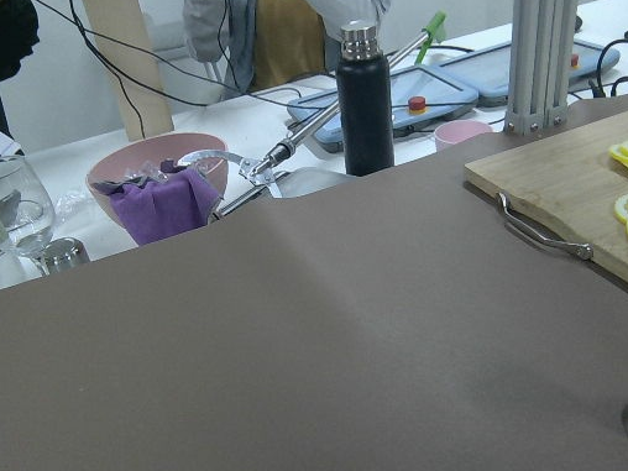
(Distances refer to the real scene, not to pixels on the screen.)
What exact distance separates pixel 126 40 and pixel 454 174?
0.71 m

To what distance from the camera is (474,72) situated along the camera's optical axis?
3.672 ft

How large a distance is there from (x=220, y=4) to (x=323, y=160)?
19.08 inches

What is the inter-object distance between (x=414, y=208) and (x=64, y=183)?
68.3cm

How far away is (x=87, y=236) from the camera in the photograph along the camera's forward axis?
82.6 centimetres

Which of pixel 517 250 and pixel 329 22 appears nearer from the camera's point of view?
pixel 517 250

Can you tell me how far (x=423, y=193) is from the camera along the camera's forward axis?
60.3cm

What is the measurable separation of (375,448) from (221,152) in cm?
50.4

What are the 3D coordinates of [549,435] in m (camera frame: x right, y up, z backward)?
(0.141, -0.120, -0.345)

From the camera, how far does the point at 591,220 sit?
1.618 ft

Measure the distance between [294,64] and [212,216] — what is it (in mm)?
895

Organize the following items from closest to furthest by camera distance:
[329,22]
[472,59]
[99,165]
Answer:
1. [99,165]
2. [472,59]
3. [329,22]

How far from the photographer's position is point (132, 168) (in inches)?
32.70

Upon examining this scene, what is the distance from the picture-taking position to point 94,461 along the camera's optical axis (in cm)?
36.9

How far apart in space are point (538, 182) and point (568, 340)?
0.655ft

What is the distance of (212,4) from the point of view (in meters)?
1.18

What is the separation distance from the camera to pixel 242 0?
143.8 cm

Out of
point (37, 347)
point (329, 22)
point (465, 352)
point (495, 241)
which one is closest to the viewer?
point (465, 352)

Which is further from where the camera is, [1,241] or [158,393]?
[1,241]

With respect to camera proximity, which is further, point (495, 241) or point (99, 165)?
point (99, 165)

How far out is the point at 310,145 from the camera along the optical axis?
0.99m

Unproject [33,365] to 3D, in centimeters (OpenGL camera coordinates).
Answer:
(-22.6, -10.5, -45.5)

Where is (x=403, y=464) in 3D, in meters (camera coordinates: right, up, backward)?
(0.053, -0.136, -0.340)
